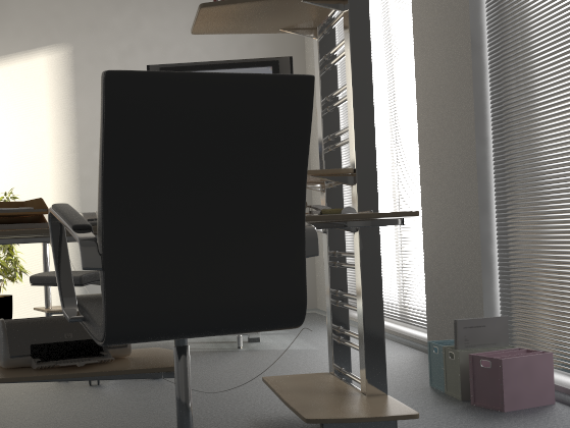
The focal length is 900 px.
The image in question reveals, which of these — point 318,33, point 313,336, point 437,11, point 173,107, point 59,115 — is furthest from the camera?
point 59,115

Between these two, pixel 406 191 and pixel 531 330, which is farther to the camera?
pixel 406 191

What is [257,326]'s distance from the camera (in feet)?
6.95

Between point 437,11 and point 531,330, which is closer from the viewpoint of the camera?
point 531,330

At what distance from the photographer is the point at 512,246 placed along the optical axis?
13.2 ft

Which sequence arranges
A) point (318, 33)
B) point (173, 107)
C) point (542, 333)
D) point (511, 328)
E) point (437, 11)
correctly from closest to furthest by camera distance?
1. point (173, 107)
2. point (318, 33)
3. point (542, 333)
4. point (511, 328)
5. point (437, 11)

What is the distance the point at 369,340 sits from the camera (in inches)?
117

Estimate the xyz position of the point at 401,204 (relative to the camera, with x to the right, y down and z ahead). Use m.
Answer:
(0.71, -0.06, 5.58)

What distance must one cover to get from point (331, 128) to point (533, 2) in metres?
1.02

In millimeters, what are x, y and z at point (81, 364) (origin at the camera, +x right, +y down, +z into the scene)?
(-657, 485, 2880)

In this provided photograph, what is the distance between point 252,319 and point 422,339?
3.13 metres

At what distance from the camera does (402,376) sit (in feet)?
13.7

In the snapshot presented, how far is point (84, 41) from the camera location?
744 centimetres

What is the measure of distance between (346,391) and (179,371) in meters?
0.97

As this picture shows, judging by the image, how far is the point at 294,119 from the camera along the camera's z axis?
2071 millimetres

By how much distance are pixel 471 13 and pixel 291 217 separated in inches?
95.9

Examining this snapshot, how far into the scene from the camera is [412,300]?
544 centimetres

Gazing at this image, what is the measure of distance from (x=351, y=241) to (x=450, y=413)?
3.48 metres

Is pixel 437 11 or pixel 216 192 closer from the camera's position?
pixel 216 192

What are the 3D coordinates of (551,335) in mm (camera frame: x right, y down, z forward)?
(1075, 493, 3692)

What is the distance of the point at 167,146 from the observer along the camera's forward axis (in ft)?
6.45

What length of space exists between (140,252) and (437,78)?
2988mm

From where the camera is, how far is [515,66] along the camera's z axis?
3920 millimetres
